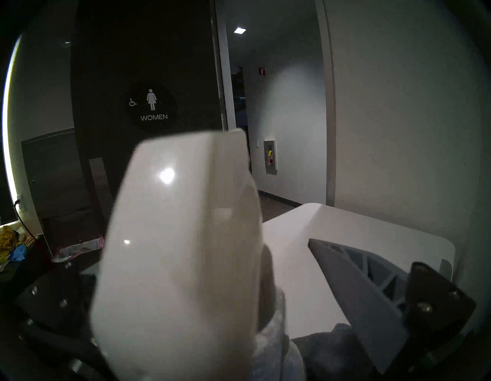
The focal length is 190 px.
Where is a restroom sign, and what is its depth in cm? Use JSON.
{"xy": [150, 106], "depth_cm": 104.0}
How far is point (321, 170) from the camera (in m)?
2.489
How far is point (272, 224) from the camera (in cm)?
57.4
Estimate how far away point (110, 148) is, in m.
0.967
